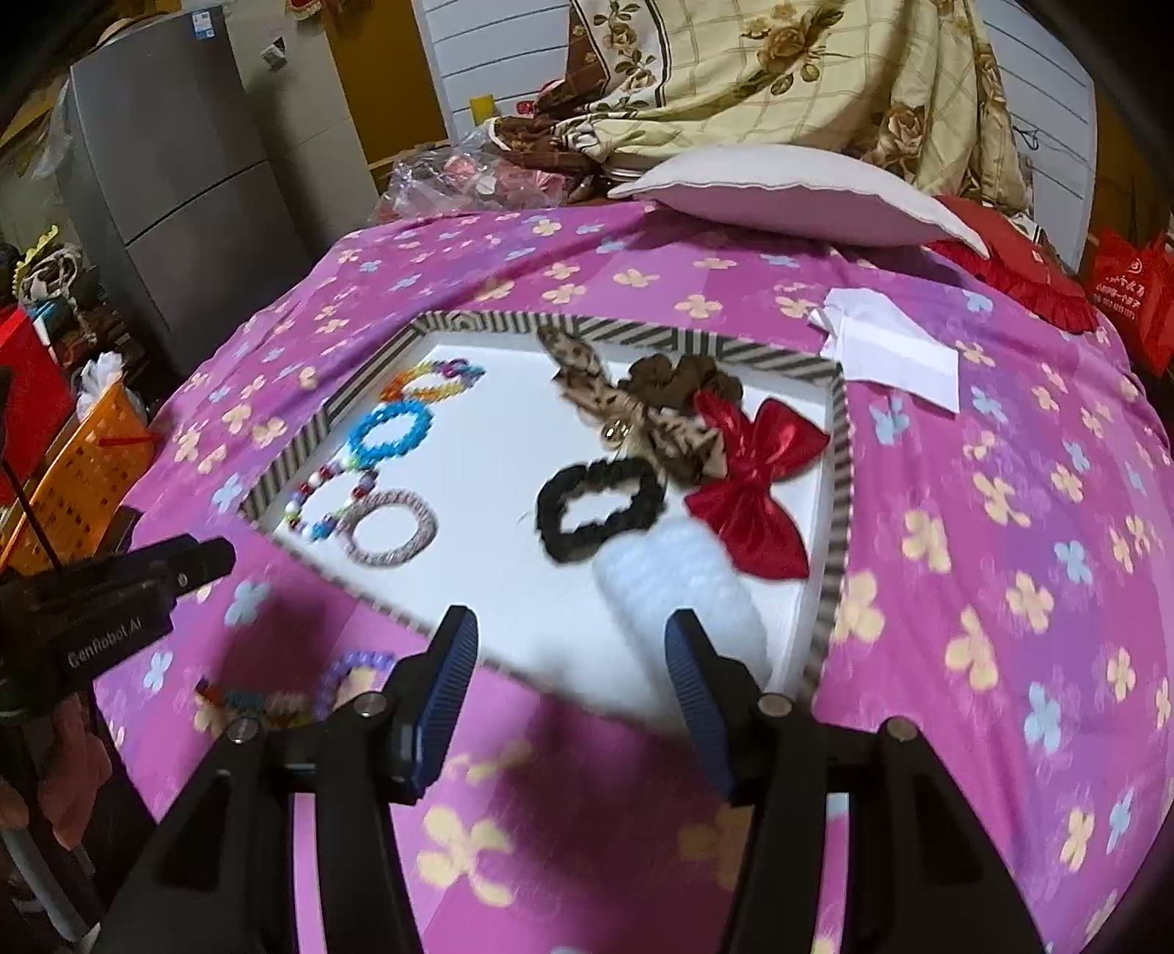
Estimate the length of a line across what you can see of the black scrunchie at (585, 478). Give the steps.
Physical size: about 6.6 cm
Edges: (537, 530), (656, 474)
Size in the image = sqrt((656 - 537)^2 + (530 - 474)^2) = 132 px
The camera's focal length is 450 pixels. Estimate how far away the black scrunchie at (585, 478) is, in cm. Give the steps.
Depth = focal length * physical size / size in the image = 450 * 6.6 / 132 = 22.5 cm
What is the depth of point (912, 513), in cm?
19.6
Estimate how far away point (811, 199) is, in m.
0.333
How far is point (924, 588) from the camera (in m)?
0.170
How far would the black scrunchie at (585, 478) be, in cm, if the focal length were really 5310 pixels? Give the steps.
Depth = focal length * physical size / size in the image = 5310 * 6.6 / 132 = 265.5 cm
